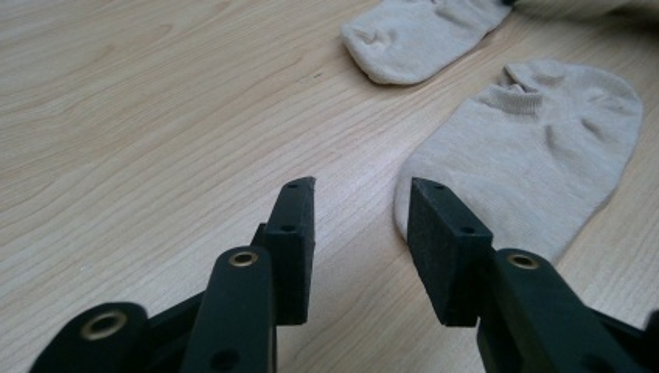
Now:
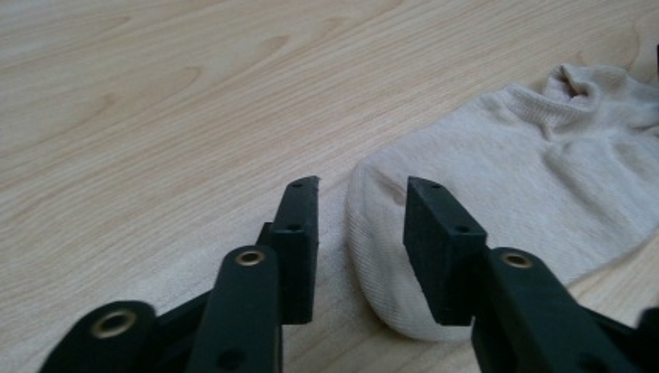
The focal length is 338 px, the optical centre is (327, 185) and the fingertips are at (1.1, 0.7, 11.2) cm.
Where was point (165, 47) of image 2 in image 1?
[144, 14]
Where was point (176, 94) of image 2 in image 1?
[156, 40]
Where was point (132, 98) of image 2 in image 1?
[126, 45]
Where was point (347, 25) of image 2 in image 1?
out of view
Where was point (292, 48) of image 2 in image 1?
[234, 8]
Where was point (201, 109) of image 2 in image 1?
[175, 47]
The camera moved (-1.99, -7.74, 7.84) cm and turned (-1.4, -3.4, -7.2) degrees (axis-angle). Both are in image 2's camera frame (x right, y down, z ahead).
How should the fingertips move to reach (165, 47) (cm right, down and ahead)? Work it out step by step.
Match in image 1: (144, 14)
Lens distortion: small
Without the rotation = (144, 14) rotated by (1.4, 3.4, 7.2) degrees = (190, -12)
Parallax in y = -12 − 47 = -59 px
Pixels from centre = -12 − 185 = -197 px
Depth = (focal length × move down − pixels from centre × move ahead) ÷ parallax = (338 × (-7.74) − (-197) × 7.84) ÷ (-59) = (-2616.12 − (-1544.48)) ÷ (-59) = -1071.64 ÷ (-59) = 18.2 cm
Right of the camera ≈ -8.9 cm
Down from the camera ≈ -7.6 cm
Offset = (right, down, depth) − fingertips = (-8.9, -7.6, 18.2) − (1.1, 0.7, 11.2) = (-10.0, -8.3, 7.0) cm
Between the fingers? no
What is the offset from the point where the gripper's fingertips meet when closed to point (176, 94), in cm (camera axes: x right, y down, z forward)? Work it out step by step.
Match in image 1: (156, 40)
Lens distortion: small
Without the rotation = (156, 40) rotated by (1.4, 3.4, 7.2) degrees = (198, 15)
Parallax in y = 15 − 94 = -79 px
Pixels from centre = 15 − 185 = -170 px
Depth = (focal length × move down − pixels from centre × move ahead) ÷ parallax = (338 × (-7.74) − (-170) × 7.84) ÷ (-79) = (-2616.12 − (-1332.8)) ÷ (-79) = -1283.32 ÷ (-79) = 16.2 cm
Right of the camera ≈ -7.4 cm
Down from the camera ≈ -4.5 cm
Offset = (right, down, depth) − fingertips = (-7.4, -4.5, 16.2) − (1.1, 0.7, 11.2) = (-8.5, -5.2, 5.0) cm
Between the fingers? no
